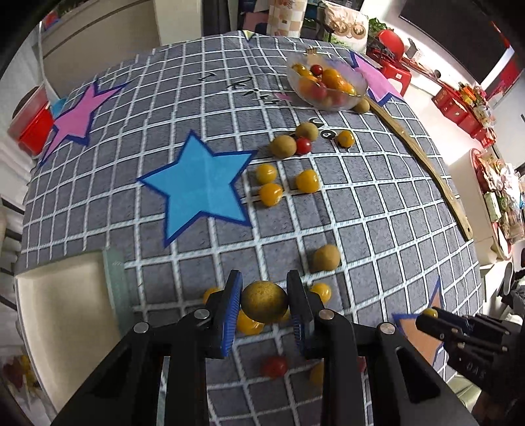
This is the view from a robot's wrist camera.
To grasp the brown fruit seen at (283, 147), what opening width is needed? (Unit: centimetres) I'd put it at 2.7 cm.
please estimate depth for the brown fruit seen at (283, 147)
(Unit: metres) Depth: 0.196 m.
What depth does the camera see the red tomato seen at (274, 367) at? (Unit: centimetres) Depth: 13.7 cm.
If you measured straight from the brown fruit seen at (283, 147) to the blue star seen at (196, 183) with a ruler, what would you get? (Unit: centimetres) About 9.6 cm.
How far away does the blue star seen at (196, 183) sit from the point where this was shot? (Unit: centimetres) Looks like 19.4 cm.
